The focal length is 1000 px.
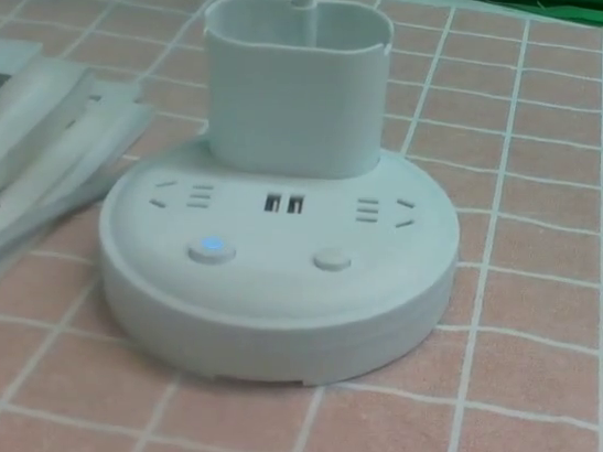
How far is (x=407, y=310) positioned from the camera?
0.348 metres

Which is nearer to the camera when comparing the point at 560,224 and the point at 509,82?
the point at 560,224

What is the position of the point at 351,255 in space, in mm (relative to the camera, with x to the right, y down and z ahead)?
(18, 10, 356)

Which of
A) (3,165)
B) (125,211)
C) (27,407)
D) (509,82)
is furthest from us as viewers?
(509,82)

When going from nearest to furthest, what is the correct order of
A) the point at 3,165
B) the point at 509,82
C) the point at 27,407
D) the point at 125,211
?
the point at 27,407 < the point at 125,211 < the point at 3,165 < the point at 509,82

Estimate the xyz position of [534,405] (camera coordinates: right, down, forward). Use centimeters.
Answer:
(8.0, 6.2, 34.1)

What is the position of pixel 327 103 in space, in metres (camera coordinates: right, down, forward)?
(0.010, -0.047, 0.379)

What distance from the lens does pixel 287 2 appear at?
385 mm

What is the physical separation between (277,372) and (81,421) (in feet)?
0.208

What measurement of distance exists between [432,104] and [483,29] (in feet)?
0.367

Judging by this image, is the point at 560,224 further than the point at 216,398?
Yes

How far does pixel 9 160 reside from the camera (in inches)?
16.67

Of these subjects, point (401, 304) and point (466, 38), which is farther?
point (466, 38)

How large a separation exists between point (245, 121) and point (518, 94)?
0.207m

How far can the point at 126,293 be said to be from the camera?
1.156 feet

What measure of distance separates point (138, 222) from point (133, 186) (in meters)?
0.027

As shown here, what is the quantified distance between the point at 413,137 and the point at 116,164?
0.143 metres

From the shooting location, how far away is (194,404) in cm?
33.8

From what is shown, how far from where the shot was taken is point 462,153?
482 mm

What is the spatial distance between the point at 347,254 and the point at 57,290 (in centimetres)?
11.0

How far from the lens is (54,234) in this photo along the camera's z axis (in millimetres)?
413

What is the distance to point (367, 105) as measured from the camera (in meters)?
0.383

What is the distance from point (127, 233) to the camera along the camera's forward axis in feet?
1.201
